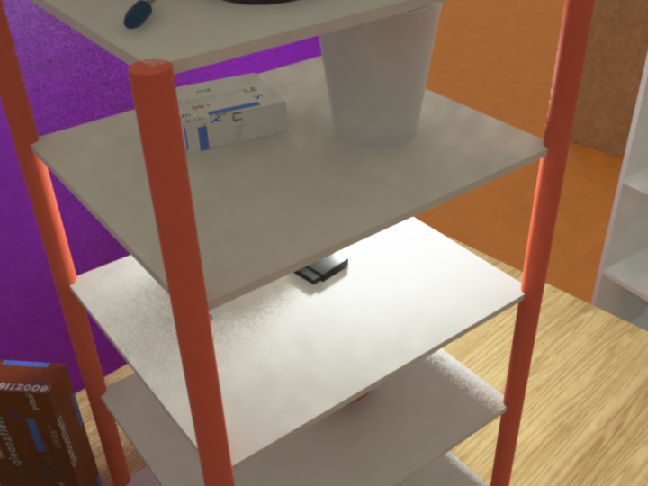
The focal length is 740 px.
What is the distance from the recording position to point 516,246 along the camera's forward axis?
7.441ft

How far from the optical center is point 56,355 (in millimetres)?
1050

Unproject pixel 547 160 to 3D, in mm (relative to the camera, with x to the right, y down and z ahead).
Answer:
(167, -61, 546)

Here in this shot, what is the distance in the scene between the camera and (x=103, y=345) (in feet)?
3.625

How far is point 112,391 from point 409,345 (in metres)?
0.324

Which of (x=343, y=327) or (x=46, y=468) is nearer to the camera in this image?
(x=343, y=327)

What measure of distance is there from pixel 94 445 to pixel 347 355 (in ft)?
1.423

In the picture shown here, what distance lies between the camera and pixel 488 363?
3.109 ft

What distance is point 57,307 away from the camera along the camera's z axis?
3.343ft

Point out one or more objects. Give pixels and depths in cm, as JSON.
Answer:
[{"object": "plug", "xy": [323, 268], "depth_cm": 64.2}, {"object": "box", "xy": [34, 431], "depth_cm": 71.1}]

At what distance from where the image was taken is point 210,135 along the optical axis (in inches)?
21.61

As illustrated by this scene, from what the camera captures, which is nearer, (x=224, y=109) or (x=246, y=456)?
(x=246, y=456)

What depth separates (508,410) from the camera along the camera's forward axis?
2.284 ft

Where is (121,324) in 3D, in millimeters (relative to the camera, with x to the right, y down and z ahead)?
(-165, 66, 601)

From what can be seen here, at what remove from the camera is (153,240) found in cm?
45.5

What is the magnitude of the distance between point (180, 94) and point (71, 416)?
1.149ft

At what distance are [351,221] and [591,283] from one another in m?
1.804

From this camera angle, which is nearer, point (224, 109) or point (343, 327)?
point (224, 109)
